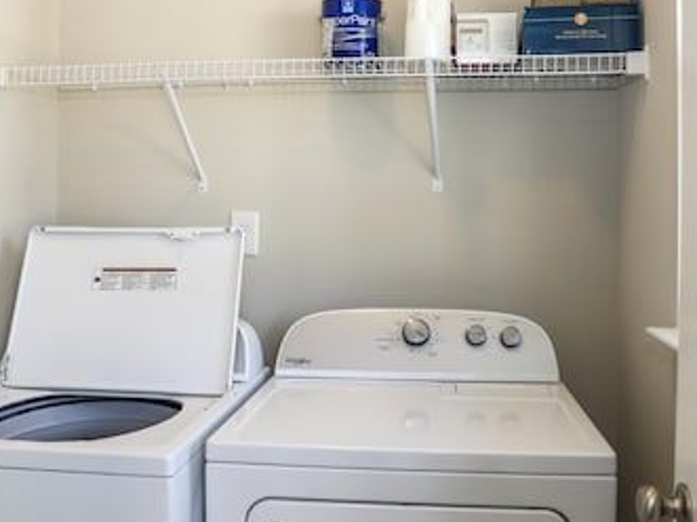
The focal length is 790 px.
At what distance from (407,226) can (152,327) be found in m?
0.78

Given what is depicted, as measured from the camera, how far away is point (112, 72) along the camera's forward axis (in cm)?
234

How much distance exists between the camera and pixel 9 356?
1967mm

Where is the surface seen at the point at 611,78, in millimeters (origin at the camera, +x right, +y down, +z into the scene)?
(687, -480, 2127)

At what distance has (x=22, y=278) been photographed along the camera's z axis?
206 centimetres

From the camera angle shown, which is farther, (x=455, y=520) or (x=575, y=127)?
(x=575, y=127)

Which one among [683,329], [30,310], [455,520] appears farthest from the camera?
[30,310]

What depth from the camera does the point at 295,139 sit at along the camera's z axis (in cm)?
231

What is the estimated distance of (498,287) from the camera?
2267 mm

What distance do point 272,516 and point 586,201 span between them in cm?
127

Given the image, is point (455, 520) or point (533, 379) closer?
point (455, 520)

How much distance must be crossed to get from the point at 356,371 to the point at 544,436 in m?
0.62

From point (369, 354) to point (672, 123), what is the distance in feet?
2.99

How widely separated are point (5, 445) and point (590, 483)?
1065 mm

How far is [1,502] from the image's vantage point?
55.9 inches

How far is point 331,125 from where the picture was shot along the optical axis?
2294 millimetres

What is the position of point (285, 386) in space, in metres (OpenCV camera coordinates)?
(-0.16, 0.32, 2.04)

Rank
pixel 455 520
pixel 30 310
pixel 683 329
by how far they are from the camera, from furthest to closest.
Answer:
1. pixel 30 310
2. pixel 455 520
3. pixel 683 329

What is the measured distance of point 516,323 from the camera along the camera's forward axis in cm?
210

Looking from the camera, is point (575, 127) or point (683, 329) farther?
point (575, 127)

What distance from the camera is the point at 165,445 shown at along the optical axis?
1447mm

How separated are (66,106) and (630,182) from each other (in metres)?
1.66

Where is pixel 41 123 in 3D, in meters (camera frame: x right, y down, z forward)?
(-0.92, -0.41, 2.30)
